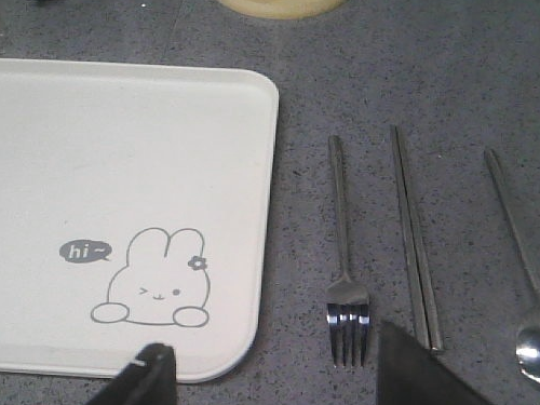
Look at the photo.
If the goal is to get the chopsticks @ x=416, y=240 nearer the photo's vertical midline, should I tap its left or right side?
A. right
B. left
A. right

Between the chopsticks @ x=416, y=240 and the image centre, which has the smaller pixel x-coordinate, the centre or the object?
A. the centre
B. the object
A. the centre

